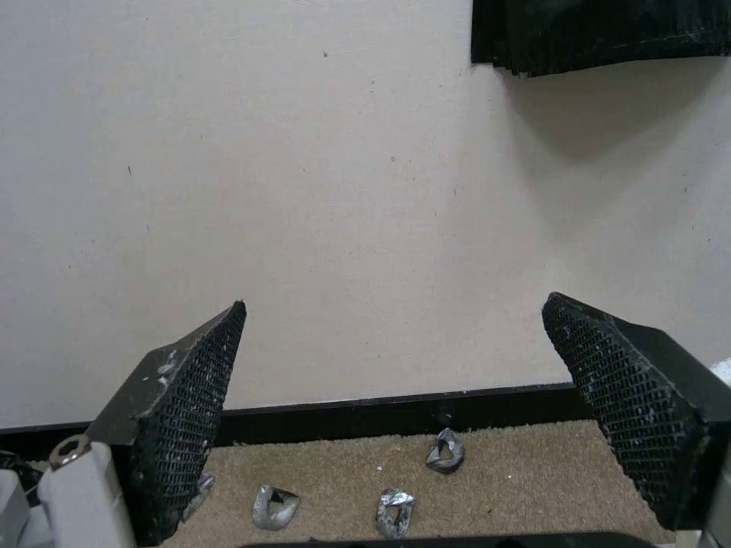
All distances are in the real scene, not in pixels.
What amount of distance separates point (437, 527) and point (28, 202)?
619 mm

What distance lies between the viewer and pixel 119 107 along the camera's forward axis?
43.9 centimetres

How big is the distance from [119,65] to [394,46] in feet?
1.028

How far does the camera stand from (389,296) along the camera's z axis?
517 millimetres

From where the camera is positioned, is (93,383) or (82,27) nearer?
(82,27)

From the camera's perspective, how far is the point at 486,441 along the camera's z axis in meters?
0.565

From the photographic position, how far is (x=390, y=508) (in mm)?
511

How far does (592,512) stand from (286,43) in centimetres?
57.1

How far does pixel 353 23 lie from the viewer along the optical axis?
15.88 inches

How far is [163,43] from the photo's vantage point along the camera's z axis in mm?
414

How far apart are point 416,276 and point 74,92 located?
17.64 inches

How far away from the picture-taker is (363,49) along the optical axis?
1.351 feet

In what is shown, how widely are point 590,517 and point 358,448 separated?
0.318 metres

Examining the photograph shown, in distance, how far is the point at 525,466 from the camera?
20.91 inches

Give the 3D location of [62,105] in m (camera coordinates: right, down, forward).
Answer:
(-0.362, -0.155, 0.439)

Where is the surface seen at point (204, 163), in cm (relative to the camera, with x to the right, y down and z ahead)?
(-20.0, -10.7, 45.9)

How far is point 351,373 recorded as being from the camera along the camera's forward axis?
22.17 inches

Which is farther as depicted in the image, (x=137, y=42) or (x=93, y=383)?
(x=93, y=383)

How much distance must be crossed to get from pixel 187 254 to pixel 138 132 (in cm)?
12.7

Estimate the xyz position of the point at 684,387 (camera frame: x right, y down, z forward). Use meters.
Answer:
(0.070, 0.018, 0.082)
